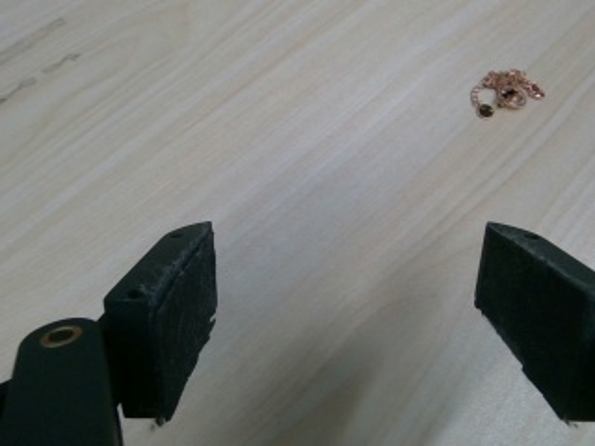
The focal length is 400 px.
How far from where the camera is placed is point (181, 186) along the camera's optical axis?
0.529 ft

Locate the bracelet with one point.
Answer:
[504, 91]

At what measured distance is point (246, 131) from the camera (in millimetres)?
170

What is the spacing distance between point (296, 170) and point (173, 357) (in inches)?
4.01

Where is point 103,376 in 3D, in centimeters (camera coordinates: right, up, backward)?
(-2.7, -2.1, -5.7)

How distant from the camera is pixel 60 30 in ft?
0.65

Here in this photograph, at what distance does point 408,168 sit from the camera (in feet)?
0.52

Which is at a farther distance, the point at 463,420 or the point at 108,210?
the point at 108,210

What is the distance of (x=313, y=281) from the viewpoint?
5.65 inches

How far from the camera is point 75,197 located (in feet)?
0.53

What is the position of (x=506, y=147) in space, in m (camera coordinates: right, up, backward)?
(0.085, 0.031, -0.161)

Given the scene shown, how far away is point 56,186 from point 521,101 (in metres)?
0.20

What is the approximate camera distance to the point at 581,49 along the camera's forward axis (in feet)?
0.59

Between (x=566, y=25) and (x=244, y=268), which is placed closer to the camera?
(x=244, y=268)

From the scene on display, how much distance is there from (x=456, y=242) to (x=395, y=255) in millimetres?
23

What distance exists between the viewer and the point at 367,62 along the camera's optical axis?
18.2cm

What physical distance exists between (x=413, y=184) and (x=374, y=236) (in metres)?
0.03

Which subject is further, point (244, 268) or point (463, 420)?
point (244, 268)
